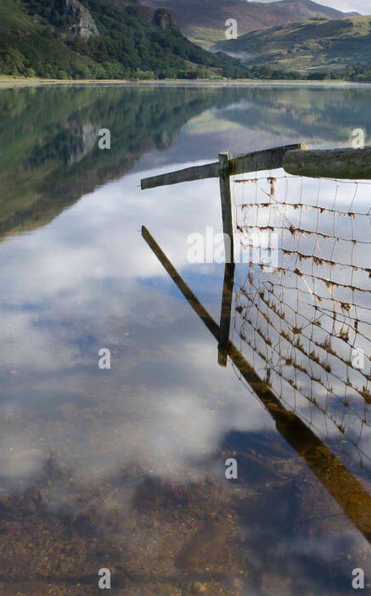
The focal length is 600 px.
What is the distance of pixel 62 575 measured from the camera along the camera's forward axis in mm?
4383

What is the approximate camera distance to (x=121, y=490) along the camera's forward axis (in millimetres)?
5246

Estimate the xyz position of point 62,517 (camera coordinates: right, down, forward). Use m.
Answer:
(-0.98, 1.76, 4.94)

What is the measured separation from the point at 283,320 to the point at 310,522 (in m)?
4.64

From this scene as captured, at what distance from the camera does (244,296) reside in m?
10.3

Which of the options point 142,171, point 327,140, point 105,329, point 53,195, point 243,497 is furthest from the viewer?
point 327,140

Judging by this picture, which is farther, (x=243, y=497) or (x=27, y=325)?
(x=27, y=325)

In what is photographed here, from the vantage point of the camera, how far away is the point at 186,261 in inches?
481

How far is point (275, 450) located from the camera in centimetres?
580

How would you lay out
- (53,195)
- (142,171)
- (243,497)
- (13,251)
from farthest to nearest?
1. (142,171)
2. (53,195)
3. (13,251)
4. (243,497)

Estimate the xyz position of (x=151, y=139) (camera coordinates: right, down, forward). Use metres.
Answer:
(-1.71, -8.20, 31.22)

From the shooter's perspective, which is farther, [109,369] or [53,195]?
[53,195]

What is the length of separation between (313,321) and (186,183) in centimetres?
1293

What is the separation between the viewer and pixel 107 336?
8543 mm

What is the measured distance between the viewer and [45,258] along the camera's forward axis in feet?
40.5

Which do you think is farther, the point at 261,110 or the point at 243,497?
the point at 261,110

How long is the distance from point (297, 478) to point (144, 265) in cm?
718

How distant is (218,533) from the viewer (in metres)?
4.72

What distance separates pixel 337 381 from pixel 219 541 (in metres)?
3.09

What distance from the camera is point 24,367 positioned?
7.62 metres

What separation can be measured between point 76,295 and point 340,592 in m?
7.12

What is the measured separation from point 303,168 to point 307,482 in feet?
15.0

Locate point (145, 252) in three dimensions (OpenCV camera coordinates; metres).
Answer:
(-0.82, -0.98, 12.82)
